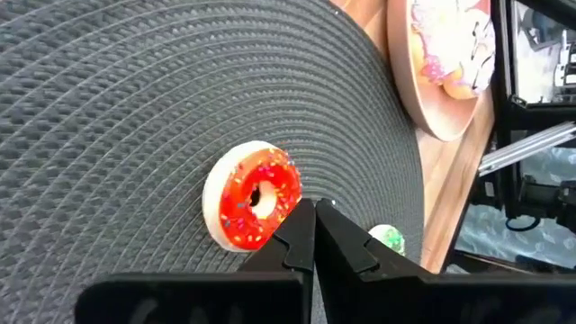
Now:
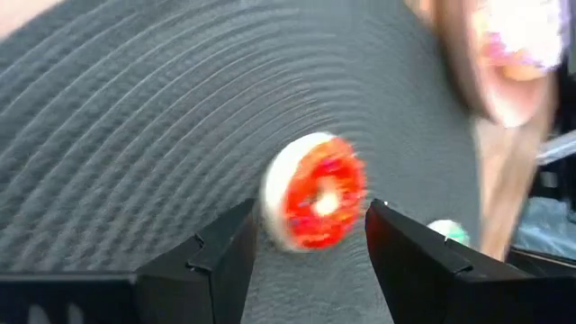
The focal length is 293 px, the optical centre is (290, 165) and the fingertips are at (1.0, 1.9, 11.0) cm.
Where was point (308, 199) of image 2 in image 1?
[244, 202]
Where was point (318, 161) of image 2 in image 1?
[256, 167]
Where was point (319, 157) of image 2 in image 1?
[257, 163]
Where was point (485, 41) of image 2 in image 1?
[425, 63]
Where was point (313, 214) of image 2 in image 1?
[249, 217]
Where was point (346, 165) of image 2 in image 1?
[284, 171]
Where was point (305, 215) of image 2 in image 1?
[241, 217]
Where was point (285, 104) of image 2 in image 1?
[230, 112]
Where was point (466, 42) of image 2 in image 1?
[408, 62]
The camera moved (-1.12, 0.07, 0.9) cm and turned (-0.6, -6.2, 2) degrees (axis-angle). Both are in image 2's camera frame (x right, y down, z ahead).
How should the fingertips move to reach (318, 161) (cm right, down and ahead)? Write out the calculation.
In image 1: (256, 167)
Lens distortion: small
Corrected for the turn = (256, 167) rotated by (0.6, 6.2, -2) degrees = (288, 165)
Shift in x = 288 - 318 = -30 px
Pixels from centre = 288 - 290 = -2 px
Depth = (focal length * move right - pixels from centre * move ahead) / shift = (293 * (-1.12) - (-2) * 0.9) / (-30) = (-328.16 - (-1.8)) / (-30) = -326.36 / (-30) = 10.9 cm
Right of the camera = (x - centre x) * depth / focal length = (318 - 290) * 10.9 / 293 = 1.0 cm
Down from the camera = (y - centre y) * depth / focal length = (161 - 165) * 10.9 / 293 = -0.1 cm
Offset = (right, down, depth) - fingertips = (1.0, -0.1, 10.9) - (1.0, 1.9, 11.0) = (0.0, -2.0, -0.1) cm
Would closing now pinch that exact spot? no
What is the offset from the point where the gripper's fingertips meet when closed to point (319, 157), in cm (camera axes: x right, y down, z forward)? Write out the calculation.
In image 1: (257, 163)
Lens distortion: small
Corrected for the turn = (257, 163) rotated by (0.6, 6.2, -2) degrees = (289, 161)
Shift in x = 289 - 319 = -30 px
Pixels from centre = 289 - 290 = -1 px
Depth = (focal length * move right - pixels from centre * move ahead) / shift = (293 * (-1.12) - (-1) * 0.9) / (-30) = (-328.16 - (-0.9)) / (-30) = -327.26 / (-30) = 10.9 cm
Right of the camera = (x - centre x) * depth / focal length = (319 - 290) * 10.9 / 293 = 1.1 cm
Down from the camera = (y - centre y) * depth / focal length = (157 - 165) * 10.9 / 293 = -0.3 cm
Offset = (right, down, depth) - fingertips = (1.1, -0.3, 10.9) - (1.0, 1.9, 11.0) = (0.1, -2.2, -0.1) cm
Would closing now pinch that exact spot? no
